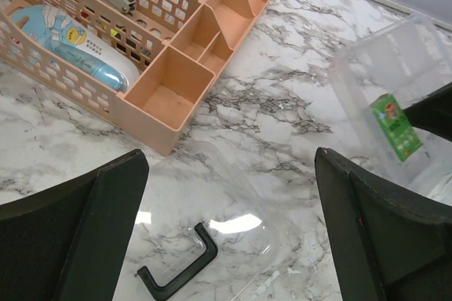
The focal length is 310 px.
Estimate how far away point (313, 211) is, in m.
0.413
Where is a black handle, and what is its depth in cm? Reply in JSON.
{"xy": [175, 283], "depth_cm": 30.6}
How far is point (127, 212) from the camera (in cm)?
12.3
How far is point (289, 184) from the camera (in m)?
0.416
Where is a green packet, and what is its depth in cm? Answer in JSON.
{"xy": [398, 130], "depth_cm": 27.5}
